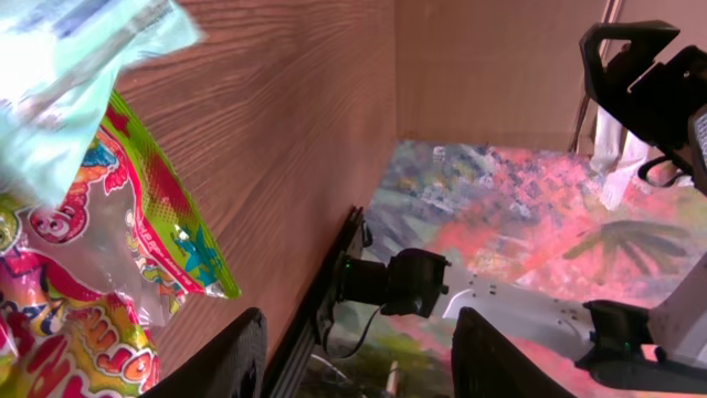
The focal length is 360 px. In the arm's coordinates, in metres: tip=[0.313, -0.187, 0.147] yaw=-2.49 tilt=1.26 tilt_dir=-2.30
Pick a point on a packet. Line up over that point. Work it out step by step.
Packet: at (108, 255)
Going straight down, the gripper lands at: (37, 260)
Error right in the picture ≈ 0.023 m
Error up in the picture ≈ -0.008 m
Picture right, in the arm's axes = (cos(yaw), sin(yaw)) = (cos(-2.49), sin(-2.49)) = (-0.795, -0.606)
Picture up, in the arm's axes = (-sin(yaw), cos(yaw)) = (0.606, -0.795)
Move = error right × picture right + error up × picture up = 0.023 × (-0.795, -0.606) + (-0.008) × (0.606, -0.795) = (-0.023, -0.008) m
Goal = tip + move = (0.313, -0.187) + (-0.023, -0.008) = (0.290, -0.195) m
Length of the move = √((-0.023)² + (-0.008)²) = 0.024 m
Lined up already (within 0.02 m)? 0.024 ≥ 0.02, so no
